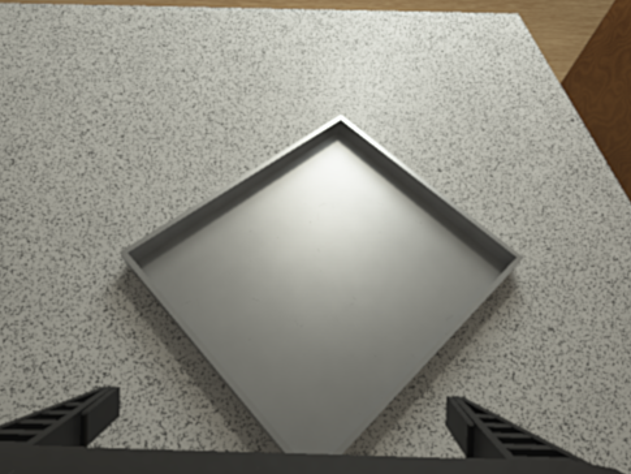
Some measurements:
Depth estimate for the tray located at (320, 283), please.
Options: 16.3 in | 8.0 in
16.3 in
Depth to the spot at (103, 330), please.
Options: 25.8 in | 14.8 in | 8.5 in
14.8 in
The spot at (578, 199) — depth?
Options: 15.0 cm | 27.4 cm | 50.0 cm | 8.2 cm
50.0 cm
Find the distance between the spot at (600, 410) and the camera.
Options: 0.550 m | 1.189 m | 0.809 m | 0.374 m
0.374 m
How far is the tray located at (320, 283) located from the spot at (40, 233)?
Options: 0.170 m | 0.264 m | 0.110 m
0.264 m
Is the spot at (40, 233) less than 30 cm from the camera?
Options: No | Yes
No
